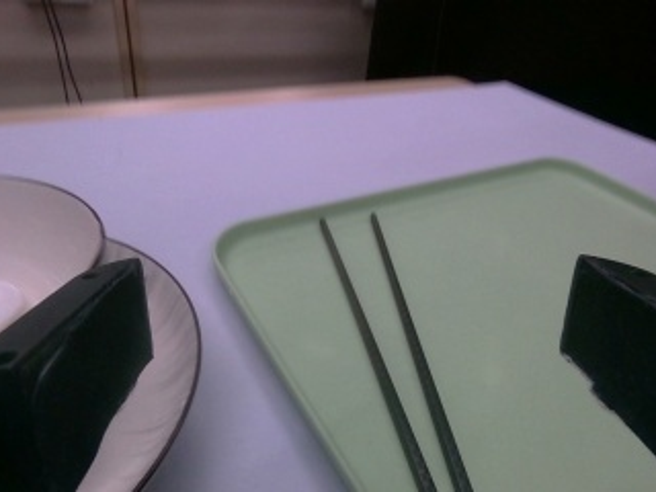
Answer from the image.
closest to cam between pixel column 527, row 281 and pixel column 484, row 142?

pixel column 527, row 281

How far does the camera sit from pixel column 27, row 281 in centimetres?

18.3

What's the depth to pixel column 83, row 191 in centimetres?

31.1

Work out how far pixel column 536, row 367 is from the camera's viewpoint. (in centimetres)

23.3

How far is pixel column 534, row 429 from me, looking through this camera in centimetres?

20.3

